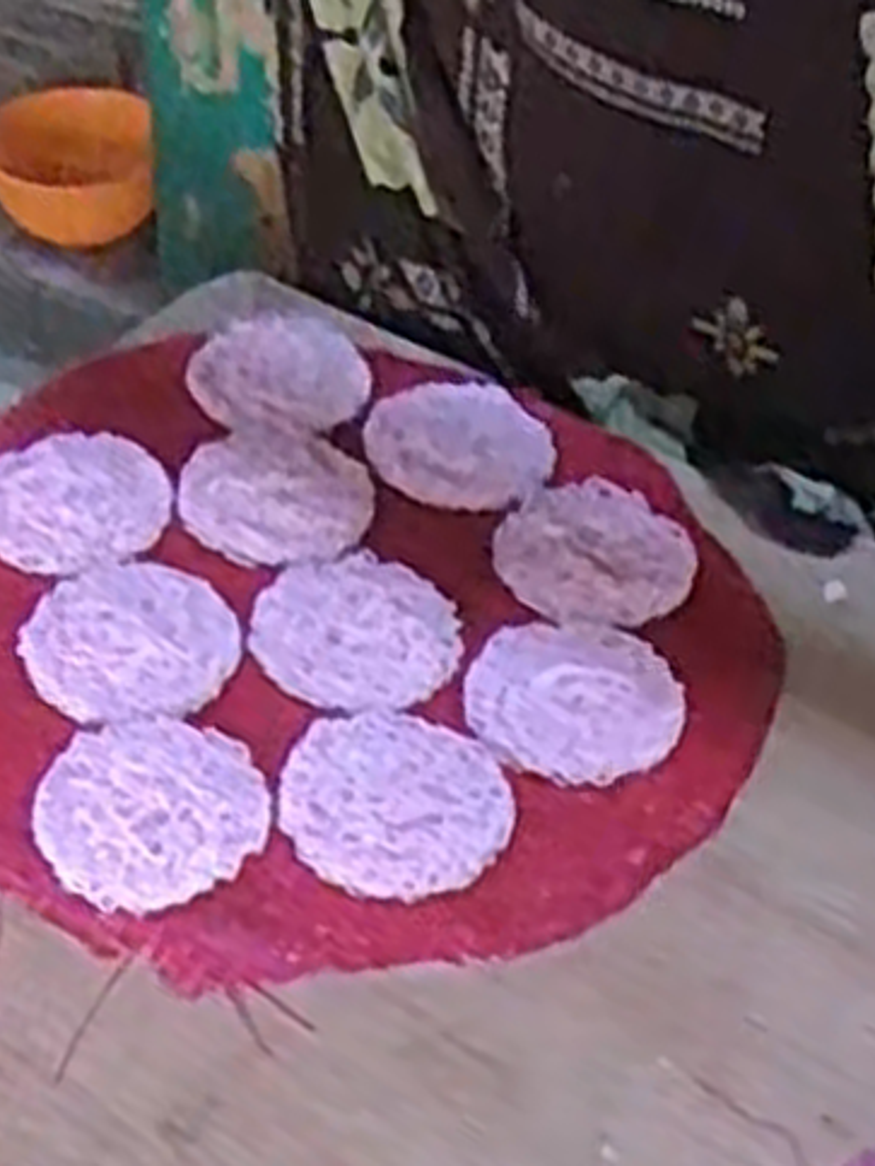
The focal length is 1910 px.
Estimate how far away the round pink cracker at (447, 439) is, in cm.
80.1
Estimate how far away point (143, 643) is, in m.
0.700
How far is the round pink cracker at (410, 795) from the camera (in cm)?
65.3
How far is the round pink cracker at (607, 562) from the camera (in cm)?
75.3
